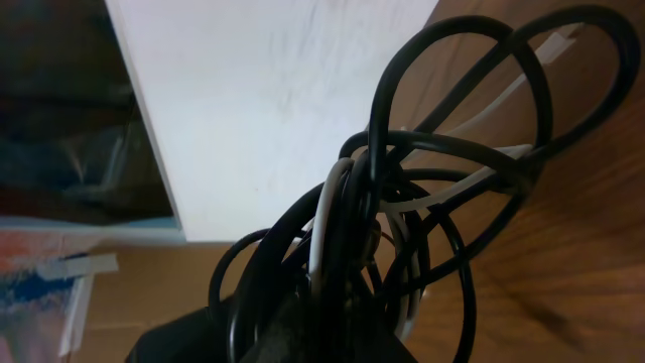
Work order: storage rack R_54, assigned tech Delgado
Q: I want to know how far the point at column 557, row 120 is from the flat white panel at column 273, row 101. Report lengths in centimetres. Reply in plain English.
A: Looks like 36.7 cm.
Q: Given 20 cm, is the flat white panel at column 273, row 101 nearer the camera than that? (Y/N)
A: N
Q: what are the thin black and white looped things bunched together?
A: a bundle of cables
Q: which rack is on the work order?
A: R_54
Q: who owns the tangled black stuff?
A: can't tell from the photo
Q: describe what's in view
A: A tangle of black and white cables over a brown wood-grain surface, with a flat white panel behind it and a dark area and some tape off to the left.
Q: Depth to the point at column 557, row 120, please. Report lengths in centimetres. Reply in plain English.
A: It's 22.9 cm away.
